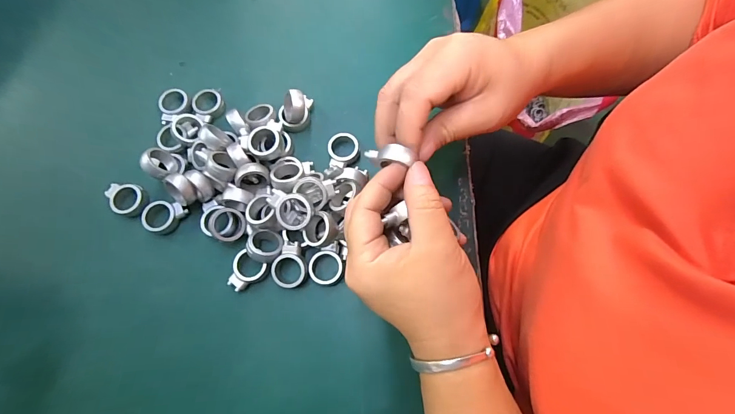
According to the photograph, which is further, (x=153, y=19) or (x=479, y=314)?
(x=153, y=19)

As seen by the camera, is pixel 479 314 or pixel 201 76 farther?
pixel 201 76

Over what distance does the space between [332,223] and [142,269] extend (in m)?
0.157

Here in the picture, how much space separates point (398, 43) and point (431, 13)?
0.159ft

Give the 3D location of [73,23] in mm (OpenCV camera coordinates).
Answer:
(-293, -183, 347)

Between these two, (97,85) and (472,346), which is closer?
(472,346)

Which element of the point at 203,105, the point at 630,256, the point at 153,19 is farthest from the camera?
the point at 153,19

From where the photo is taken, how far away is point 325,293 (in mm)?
263

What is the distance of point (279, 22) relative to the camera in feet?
1.120

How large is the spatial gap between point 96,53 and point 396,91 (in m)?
0.309

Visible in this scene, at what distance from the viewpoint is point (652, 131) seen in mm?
193

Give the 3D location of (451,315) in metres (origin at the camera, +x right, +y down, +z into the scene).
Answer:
(0.044, 0.058, 0.184)

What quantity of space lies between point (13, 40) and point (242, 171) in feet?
0.970

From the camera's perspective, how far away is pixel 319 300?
0.262m

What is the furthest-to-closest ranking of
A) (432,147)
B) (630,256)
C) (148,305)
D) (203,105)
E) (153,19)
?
(153,19), (203,105), (148,305), (432,147), (630,256)

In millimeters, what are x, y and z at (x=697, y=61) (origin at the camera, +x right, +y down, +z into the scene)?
(176, -78, 186)

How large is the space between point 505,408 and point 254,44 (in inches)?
13.85

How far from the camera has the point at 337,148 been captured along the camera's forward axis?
11.72 inches

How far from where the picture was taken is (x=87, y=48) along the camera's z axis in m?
0.336

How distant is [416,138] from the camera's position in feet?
0.693

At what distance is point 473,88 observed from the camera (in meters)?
0.217

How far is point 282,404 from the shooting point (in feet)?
0.803

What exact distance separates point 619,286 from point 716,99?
0.101 metres
